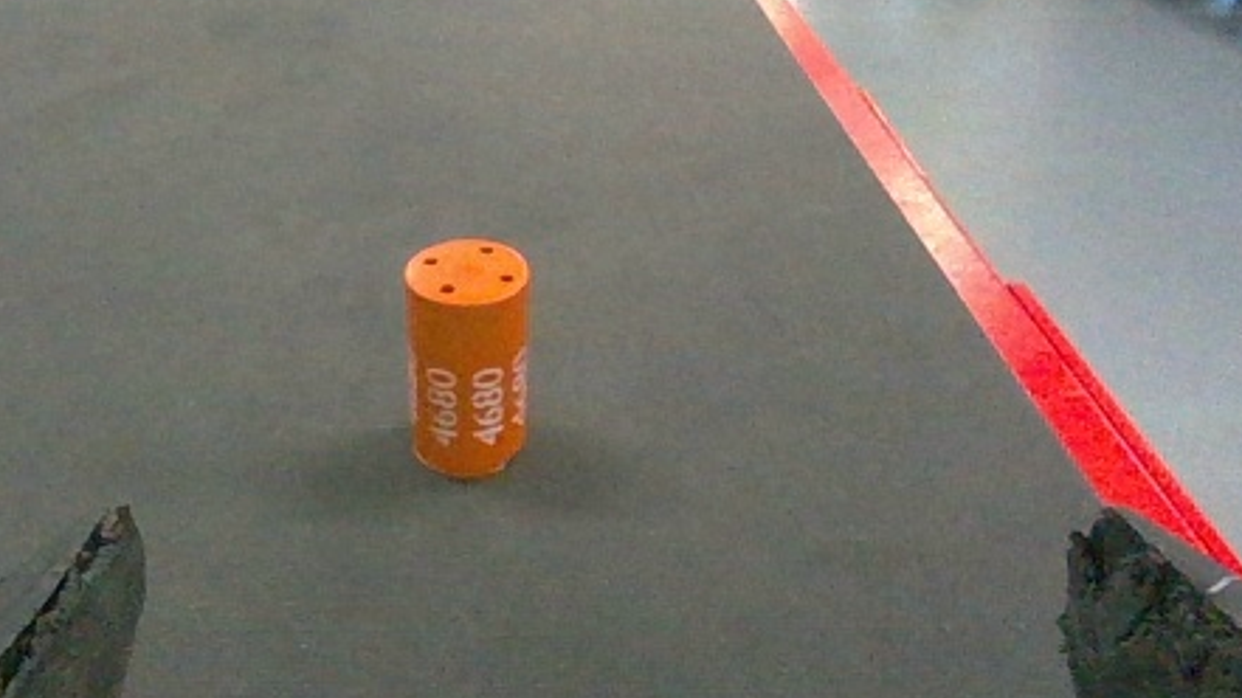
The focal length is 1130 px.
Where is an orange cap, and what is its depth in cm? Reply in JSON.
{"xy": [468, 358], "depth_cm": 39.8}
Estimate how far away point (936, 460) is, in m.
0.440
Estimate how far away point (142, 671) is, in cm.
34.8
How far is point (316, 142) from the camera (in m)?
0.705
